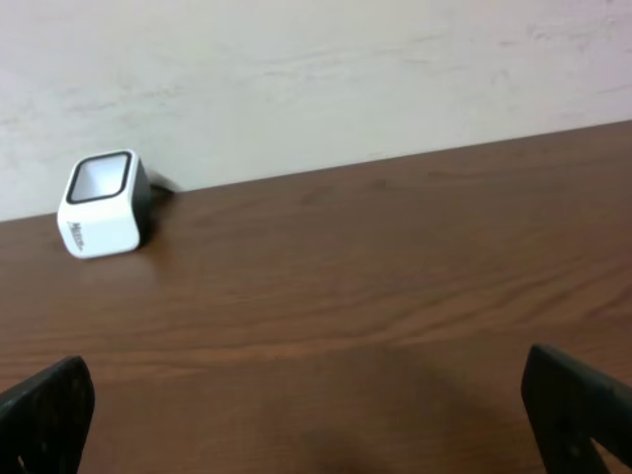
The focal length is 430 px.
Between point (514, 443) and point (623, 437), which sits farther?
point (514, 443)

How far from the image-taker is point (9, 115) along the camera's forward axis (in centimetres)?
54.1

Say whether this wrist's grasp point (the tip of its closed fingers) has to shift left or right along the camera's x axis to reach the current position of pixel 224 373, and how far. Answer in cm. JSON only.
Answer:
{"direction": "left", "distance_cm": 6.4}

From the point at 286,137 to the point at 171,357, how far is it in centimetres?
33.9

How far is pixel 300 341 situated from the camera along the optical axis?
334 mm

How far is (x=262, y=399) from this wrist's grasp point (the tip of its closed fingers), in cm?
21.5

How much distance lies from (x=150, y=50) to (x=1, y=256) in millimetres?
322

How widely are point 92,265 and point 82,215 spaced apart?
59 mm

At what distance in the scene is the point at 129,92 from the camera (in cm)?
53.4

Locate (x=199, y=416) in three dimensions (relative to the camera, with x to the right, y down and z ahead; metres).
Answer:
(-0.080, 0.122, 0.287)

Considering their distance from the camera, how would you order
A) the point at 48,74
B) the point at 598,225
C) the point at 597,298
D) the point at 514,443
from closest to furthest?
the point at 514,443 < the point at 597,298 < the point at 598,225 < the point at 48,74

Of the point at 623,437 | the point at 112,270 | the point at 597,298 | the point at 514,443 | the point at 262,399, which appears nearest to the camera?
the point at 623,437

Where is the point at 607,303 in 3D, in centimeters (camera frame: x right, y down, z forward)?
(21.5, 4.9, 32.3)

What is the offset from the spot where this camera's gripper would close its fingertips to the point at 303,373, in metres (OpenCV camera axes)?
(-0.005, 0.063, 0.212)

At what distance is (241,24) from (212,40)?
0.040 m

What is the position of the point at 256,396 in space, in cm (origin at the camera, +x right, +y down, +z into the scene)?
(-4.2, 11.1, 29.5)

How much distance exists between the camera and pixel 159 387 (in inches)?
12.33

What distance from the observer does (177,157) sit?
0.582 meters

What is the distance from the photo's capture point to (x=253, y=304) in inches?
14.93

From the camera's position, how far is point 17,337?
385 mm

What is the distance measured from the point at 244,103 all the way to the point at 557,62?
15.62 inches

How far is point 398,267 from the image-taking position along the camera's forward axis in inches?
15.53

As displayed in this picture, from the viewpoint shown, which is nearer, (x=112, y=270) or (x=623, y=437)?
(x=623, y=437)

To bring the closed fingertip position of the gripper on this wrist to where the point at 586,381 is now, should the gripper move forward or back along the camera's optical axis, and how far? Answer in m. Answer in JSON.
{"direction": "back", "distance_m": 0.018}

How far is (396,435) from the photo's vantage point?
0.258 m

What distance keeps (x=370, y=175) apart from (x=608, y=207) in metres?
0.260
